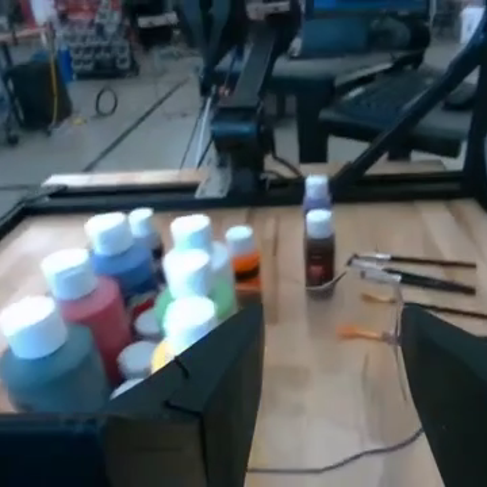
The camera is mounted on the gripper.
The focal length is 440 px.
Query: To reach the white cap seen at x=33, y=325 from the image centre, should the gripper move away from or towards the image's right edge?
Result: Away from.
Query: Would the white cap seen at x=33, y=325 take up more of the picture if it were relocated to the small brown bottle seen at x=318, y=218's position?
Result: No.
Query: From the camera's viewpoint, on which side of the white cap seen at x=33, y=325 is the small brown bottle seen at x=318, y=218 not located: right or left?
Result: Left.
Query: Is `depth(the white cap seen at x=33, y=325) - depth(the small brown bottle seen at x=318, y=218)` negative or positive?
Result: Negative.
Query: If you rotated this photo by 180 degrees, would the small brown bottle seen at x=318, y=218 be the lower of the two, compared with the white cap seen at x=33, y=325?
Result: Yes.
